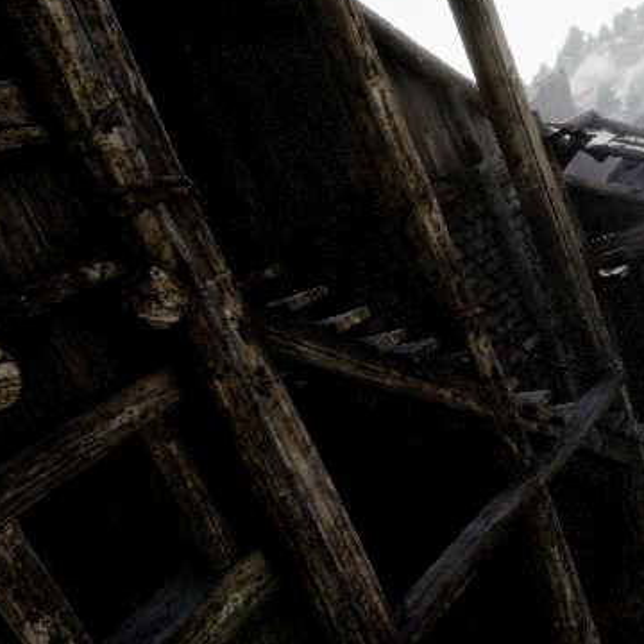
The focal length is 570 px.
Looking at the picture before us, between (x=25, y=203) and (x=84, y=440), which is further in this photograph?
(x=25, y=203)

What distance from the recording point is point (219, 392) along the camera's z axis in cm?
334

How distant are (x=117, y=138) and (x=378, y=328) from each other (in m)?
4.71

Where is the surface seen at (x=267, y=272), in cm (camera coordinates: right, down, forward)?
(-33, -28, 365)

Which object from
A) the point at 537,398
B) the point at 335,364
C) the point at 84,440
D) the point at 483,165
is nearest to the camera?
the point at 84,440

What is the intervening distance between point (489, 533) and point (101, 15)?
442 cm

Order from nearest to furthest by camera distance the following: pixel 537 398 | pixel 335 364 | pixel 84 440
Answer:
pixel 84 440 < pixel 335 364 < pixel 537 398

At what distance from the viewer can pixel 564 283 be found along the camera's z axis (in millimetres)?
6517

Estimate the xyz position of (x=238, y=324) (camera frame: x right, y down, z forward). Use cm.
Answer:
(-49, 3, 343)

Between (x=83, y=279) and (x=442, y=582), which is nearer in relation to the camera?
(x=83, y=279)

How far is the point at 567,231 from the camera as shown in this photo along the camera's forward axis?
6.47 metres

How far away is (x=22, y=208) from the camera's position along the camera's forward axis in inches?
122

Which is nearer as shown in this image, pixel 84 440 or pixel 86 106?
pixel 84 440

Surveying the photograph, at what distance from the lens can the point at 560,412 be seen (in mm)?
5666

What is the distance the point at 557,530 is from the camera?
5173 mm

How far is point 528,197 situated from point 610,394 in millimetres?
2454

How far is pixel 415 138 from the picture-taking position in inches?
342

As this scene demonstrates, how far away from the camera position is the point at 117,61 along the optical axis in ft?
10.8

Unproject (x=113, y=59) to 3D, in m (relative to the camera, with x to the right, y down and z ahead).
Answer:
(-1.09, -1.36, 3.27)

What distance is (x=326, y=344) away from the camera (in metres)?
3.97

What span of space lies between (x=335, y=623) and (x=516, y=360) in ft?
21.9

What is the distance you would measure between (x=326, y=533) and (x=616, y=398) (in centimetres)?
474

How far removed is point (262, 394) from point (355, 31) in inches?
117
